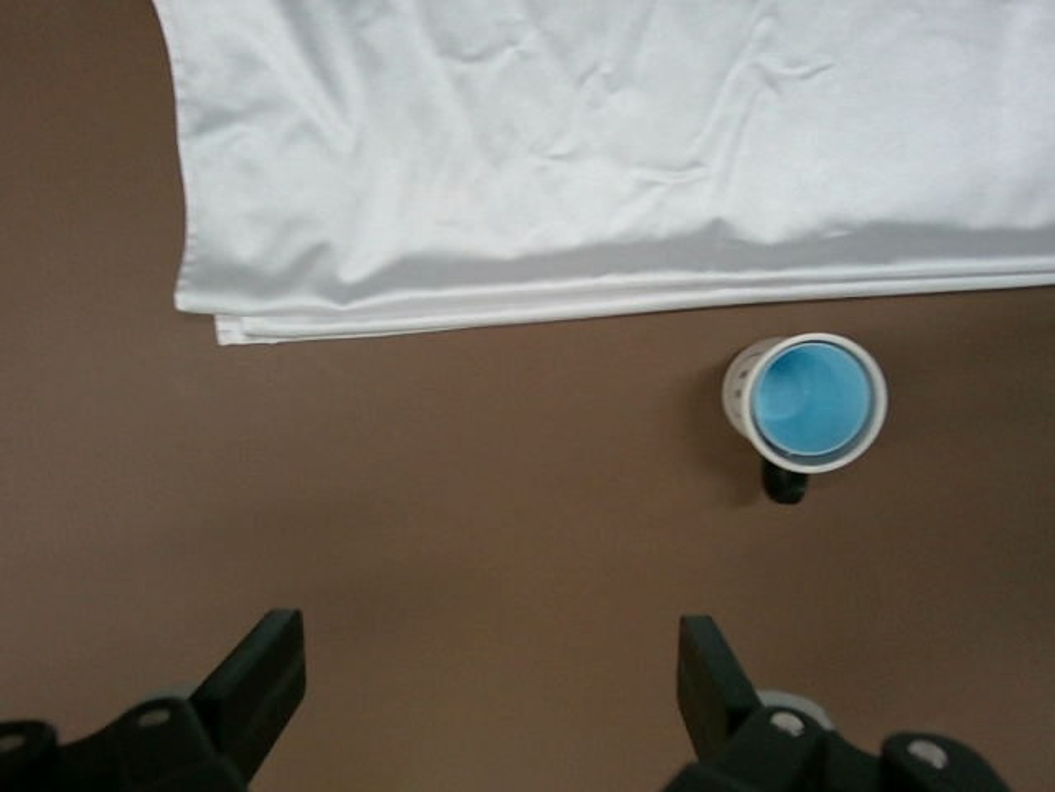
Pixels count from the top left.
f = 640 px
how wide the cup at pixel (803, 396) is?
94 millimeters.
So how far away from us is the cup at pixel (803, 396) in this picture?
497 millimeters.
